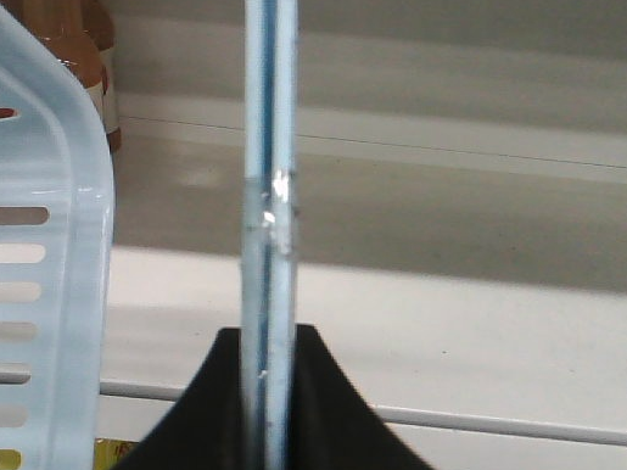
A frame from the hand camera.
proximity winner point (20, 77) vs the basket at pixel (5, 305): Point (20, 77)
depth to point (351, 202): 55 cm
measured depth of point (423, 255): 49 cm
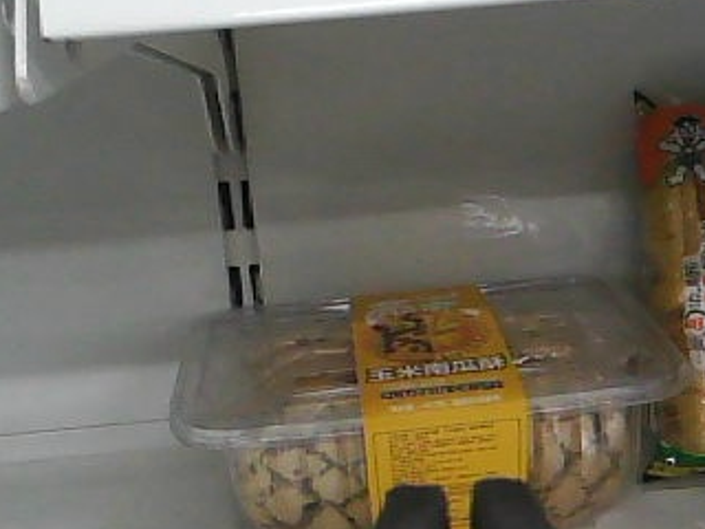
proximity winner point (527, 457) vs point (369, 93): Point (527, 457)
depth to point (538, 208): 61 cm
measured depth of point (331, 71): 58 cm
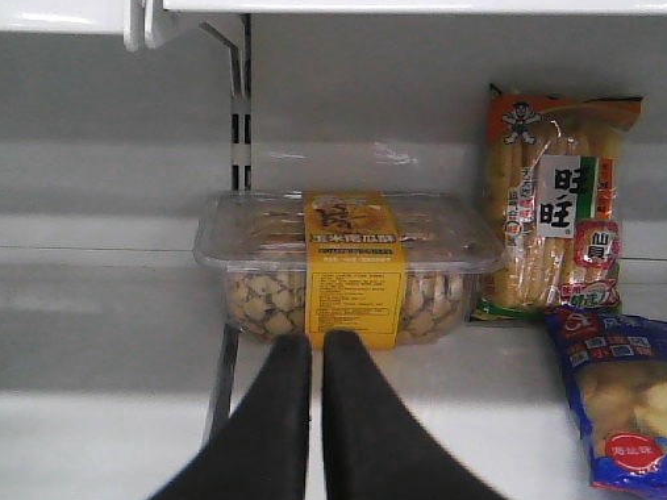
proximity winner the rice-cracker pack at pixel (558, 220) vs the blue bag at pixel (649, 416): The blue bag
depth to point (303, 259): 47 cm
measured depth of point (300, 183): 61 cm
